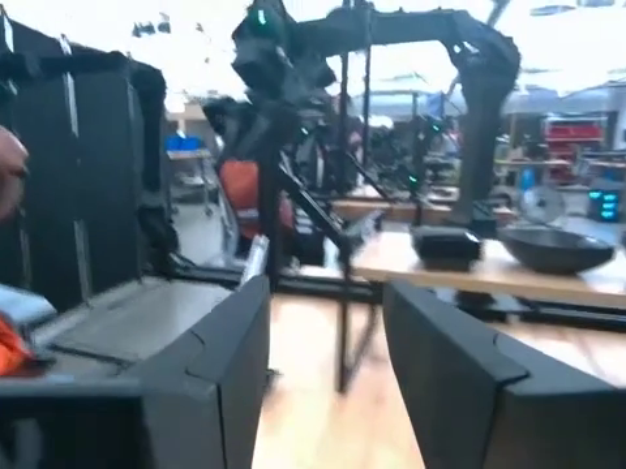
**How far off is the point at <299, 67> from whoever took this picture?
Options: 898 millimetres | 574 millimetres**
574 millimetres

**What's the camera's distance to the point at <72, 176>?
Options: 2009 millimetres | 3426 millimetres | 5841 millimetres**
2009 millimetres

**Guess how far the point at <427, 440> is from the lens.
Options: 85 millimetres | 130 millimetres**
85 millimetres

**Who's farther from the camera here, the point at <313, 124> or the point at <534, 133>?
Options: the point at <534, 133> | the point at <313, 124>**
the point at <534, 133>

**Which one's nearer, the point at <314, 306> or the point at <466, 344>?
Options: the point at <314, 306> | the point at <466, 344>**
the point at <466, 344>

